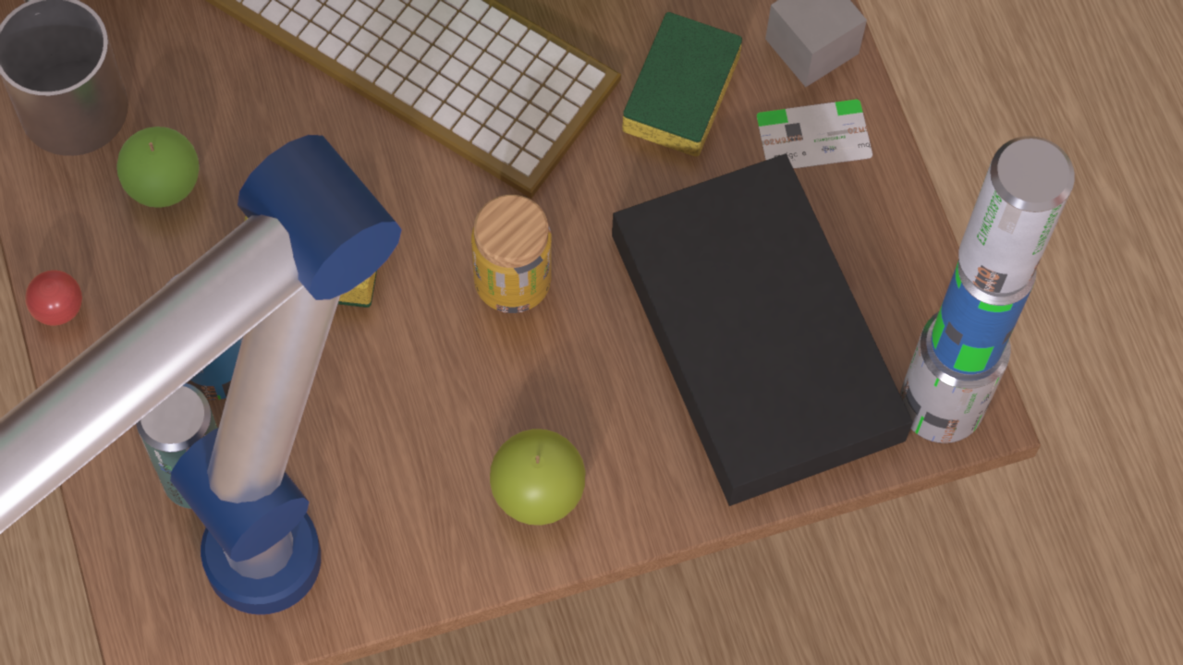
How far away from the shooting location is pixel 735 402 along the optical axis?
5.993 feet

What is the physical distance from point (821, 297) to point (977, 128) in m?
1.200

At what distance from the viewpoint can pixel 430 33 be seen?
1.976 m

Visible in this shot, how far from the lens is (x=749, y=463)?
5.931ft

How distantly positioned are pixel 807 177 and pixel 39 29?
2.037 ft

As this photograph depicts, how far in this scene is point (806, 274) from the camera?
1.869m

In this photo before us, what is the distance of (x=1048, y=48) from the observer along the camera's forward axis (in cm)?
304.7

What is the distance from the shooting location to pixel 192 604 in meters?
1.802

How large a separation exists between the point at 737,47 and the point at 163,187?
1.548ft

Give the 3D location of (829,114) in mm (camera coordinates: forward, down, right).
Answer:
(1972, -177, 193)

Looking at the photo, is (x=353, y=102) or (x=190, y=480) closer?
(x=190, y=480)

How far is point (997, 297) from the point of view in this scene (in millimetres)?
1631

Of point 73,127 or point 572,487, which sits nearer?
point 572,487

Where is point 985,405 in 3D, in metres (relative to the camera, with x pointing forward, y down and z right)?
(1.808, 0.054, 0.294)

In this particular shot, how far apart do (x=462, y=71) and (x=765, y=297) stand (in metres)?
0.318

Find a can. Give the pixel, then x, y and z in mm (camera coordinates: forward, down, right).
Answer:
(1016,213), at (1519, -74, 266)

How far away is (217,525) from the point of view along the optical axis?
1.644m

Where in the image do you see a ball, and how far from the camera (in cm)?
(54, 297), 185.3 cm

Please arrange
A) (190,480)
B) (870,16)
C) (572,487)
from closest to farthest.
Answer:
(190,480)
(572,487)
(870,16)
